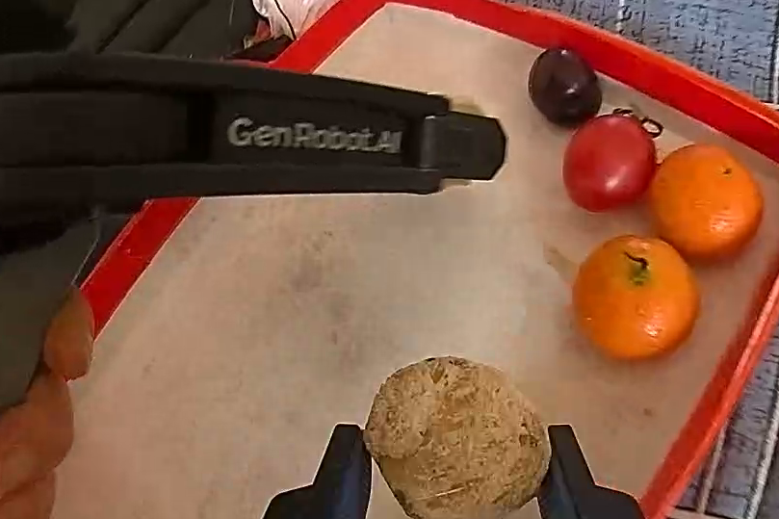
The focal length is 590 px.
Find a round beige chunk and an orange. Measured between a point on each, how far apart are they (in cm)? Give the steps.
Round beige chunk: at (462, 450), depth ≈ 10.6 cm
Orange: at (634, 289), depth ≈ 14.9 cm
Difference across the image ≈ 5.4 cm
Depth difference = 14.9 - 10.6 = 4.3 cm
Straight-line distance = √(difference across the image² + depth difference²) = √(5.4² + 4.3²) = 6.9 cm
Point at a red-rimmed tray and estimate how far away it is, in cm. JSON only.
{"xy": [253, 324], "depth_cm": 20.7}
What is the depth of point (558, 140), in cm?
20.6
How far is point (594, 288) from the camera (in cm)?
15.6
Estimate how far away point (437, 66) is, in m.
0.229
